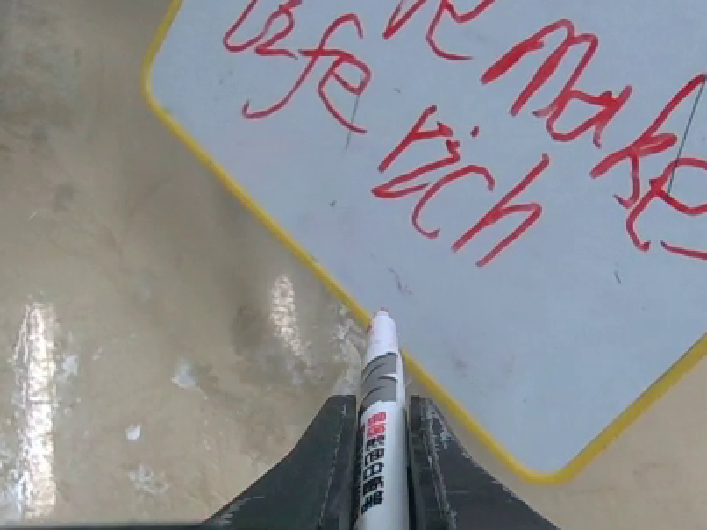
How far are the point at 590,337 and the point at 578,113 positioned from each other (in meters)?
0.087

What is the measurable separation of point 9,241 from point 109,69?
0.171 m

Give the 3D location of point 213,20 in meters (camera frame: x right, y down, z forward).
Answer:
(-0.065, -0.113, 0.336)

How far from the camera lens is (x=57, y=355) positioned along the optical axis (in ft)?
1.403

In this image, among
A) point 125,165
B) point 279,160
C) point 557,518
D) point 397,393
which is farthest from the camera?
point 125,165

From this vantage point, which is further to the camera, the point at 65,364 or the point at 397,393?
the point at 65,364

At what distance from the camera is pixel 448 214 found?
29.4cm

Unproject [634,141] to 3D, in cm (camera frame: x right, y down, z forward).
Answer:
(10.5, -4.6, 25.8)

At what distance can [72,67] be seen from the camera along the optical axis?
556 millimetres

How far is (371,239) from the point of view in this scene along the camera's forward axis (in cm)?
31.1

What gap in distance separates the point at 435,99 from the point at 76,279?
0.281 m

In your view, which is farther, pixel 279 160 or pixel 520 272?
pixel 279 160

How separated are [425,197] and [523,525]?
0.744ft

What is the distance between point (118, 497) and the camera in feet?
1.274

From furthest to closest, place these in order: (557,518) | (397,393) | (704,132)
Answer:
1. (557,518)
2. (704,132)
3. (397,393)

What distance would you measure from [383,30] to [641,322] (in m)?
0.161

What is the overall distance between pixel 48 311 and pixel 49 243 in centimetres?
5.2

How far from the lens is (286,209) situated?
32.7cm

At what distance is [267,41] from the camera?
32.6 cm

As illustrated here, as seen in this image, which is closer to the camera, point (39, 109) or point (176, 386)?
point (176, 386)

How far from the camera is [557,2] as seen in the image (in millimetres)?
270

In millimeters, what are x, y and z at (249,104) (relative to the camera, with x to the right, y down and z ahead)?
(-48, -74, 332)

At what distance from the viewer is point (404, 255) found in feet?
0.997
